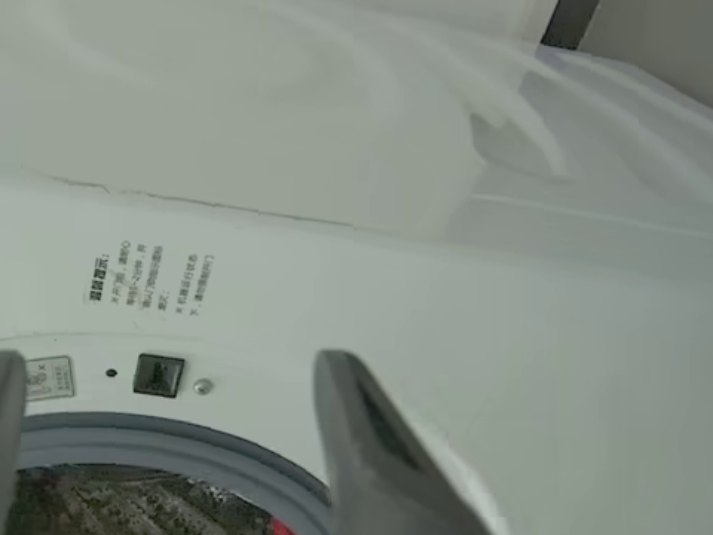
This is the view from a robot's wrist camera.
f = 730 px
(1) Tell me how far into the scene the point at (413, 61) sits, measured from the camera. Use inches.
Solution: 24.8 in
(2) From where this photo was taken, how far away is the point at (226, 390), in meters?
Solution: 0.349 m
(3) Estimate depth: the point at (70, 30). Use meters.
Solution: 0.436 m
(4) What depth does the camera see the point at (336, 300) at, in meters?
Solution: 0.312 m
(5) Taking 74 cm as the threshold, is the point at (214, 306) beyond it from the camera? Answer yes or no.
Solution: No
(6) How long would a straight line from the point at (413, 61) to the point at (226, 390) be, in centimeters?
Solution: 37.2 cm
